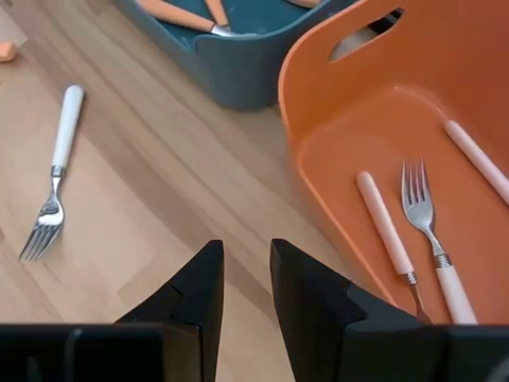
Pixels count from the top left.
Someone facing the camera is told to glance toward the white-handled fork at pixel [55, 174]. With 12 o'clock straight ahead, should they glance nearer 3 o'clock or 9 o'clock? 3 o'clock
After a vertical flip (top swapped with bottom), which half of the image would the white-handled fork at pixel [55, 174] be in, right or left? left
